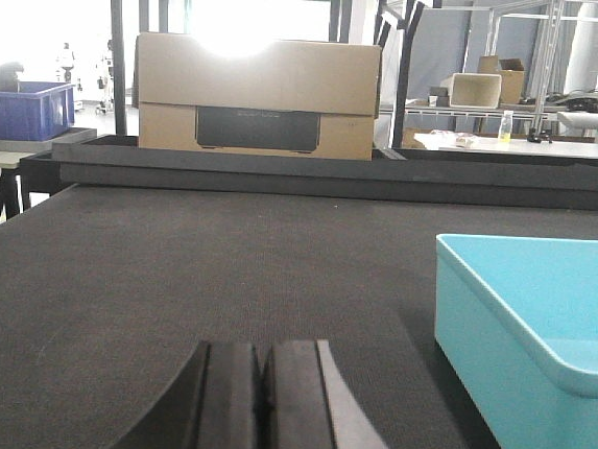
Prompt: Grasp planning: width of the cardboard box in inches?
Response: 7.9 inches

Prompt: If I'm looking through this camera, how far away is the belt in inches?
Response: 22.5 inches

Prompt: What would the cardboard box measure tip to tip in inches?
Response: 18.1 inches

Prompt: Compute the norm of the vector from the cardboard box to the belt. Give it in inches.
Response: 20.5 inches

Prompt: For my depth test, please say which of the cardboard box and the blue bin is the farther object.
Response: the cardboard box

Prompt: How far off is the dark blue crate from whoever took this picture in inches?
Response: 54.7 inches

